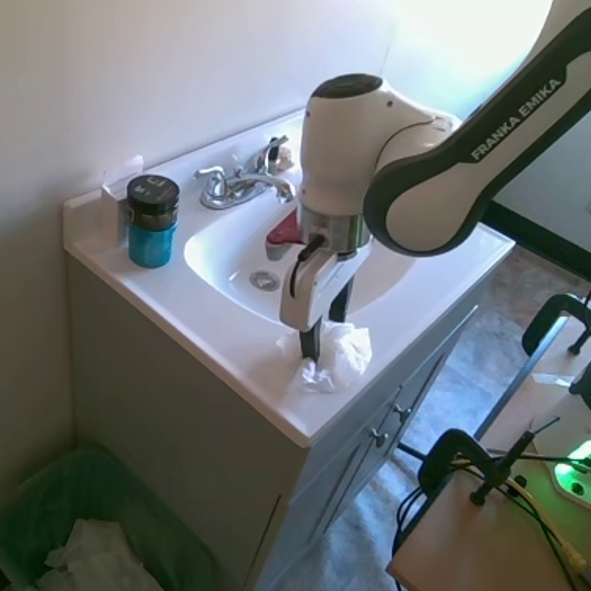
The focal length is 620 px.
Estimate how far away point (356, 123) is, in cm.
59.6
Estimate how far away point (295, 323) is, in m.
0.69
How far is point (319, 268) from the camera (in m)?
0.67
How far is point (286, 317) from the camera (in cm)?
69.2
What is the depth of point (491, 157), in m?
0.51
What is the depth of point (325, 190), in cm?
64.6
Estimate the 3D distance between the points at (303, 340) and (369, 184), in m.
0.22
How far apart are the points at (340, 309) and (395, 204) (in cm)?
30.0
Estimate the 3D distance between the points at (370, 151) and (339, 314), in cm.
27.4
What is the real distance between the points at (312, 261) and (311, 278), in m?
0.03
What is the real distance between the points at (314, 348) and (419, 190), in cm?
29.0
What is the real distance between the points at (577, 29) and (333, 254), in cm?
31.1
